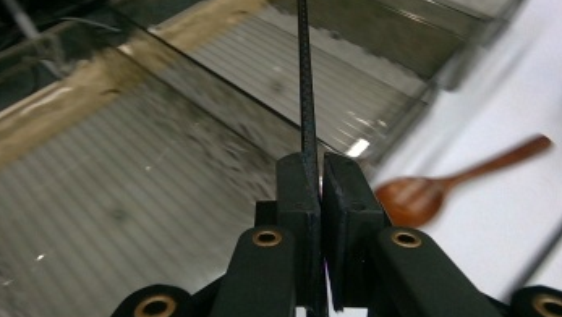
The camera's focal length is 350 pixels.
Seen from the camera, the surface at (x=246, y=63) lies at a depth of 14 inches.
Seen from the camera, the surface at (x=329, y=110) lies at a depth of 13 inches.
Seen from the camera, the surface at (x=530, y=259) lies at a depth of 9 inches.
